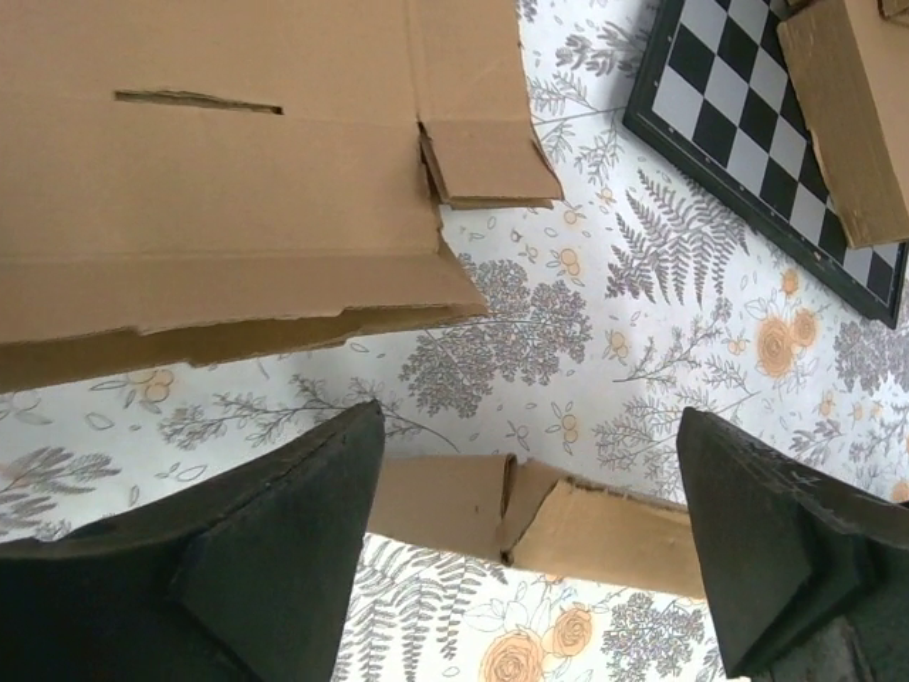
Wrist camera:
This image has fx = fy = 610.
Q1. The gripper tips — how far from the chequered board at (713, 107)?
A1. approx. 33.4 cm

